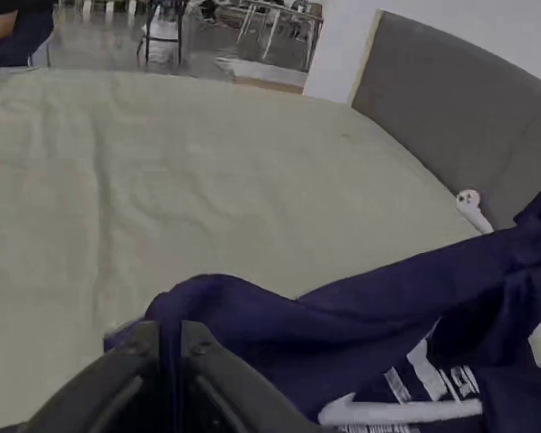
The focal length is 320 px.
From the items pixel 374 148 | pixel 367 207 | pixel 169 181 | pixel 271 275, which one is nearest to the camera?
pixel 271 275

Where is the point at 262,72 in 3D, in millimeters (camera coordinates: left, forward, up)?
(24, 3235, 1526)

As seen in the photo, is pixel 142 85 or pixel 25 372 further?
pixel 142 85

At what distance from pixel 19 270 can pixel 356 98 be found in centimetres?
118.6

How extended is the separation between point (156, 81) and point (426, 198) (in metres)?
0.751

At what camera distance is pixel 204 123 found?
63.1 cm

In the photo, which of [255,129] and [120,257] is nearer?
[120,257]

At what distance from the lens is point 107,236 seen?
0.327 m

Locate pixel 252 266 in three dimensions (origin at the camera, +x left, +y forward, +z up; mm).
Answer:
(20, 377, -58)

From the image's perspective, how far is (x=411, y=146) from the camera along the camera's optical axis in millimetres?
954

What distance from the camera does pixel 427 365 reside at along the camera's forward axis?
0.340 m

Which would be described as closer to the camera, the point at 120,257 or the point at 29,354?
the point at 29,354

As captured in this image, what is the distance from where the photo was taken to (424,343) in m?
0.363

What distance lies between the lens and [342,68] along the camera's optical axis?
134.1 cm

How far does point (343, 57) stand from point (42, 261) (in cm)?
141.6

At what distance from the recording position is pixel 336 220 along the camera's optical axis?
0.514m

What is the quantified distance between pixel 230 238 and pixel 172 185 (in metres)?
0.122

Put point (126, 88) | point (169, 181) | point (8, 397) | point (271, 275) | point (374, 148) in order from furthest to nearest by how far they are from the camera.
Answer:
point (374, 148)
point (126, 88)
point (169, 181)
point (271, 275)
point (8, 397)

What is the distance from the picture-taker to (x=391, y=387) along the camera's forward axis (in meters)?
0.305

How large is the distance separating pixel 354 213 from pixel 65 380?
1.582ft

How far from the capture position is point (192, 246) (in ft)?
1.199

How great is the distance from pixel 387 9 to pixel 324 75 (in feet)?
1.572

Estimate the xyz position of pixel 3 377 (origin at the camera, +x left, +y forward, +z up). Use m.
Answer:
(0.201, 0.173, -0.139)
